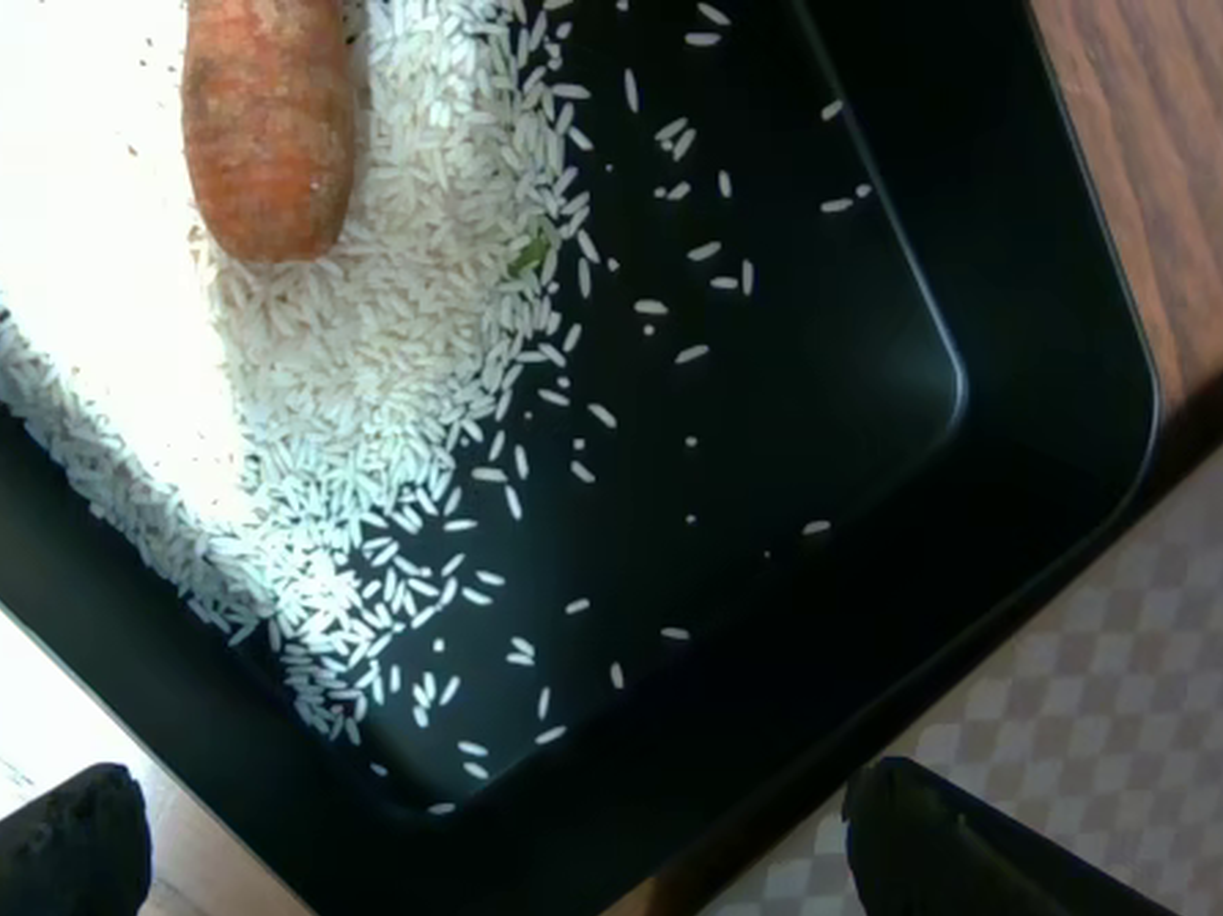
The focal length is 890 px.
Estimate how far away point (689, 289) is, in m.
0.18
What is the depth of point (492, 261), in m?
0.17
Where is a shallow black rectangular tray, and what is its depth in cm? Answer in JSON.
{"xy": [939, 385], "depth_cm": 20.5}
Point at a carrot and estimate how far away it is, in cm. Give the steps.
Position in the image: (270, 113)
Edge pixels: (185, 130), (352, 130)
Apparent span = 352 − 185 = 167 px
True span ≈ 2.5 cm
Depth = focal length × true span ÷ apparent span = 890 × 2.5 ÷ 167 = 13.3 cm
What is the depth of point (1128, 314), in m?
0.16
